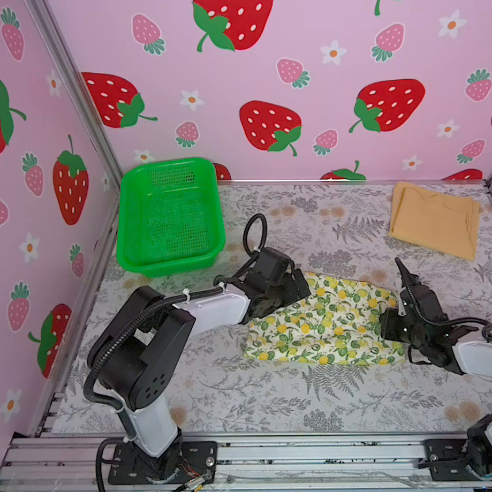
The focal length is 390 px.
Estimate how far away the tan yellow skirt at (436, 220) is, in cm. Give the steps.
Endpoints: (392, 208), (479, 232)
True size ≈ 25.3 cm
Size in pixels = √((479 - 392)² + (232 - 208)²) = 90 px
Distance from the camera = focal length · true size / size in pixels = 390 · 25.3 / 90 = 109.6 cm
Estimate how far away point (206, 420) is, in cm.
80.7
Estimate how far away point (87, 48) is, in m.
0.942
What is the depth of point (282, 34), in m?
0.925
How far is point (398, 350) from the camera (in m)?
0.859
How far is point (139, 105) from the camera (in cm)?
106.6
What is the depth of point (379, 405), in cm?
82.7
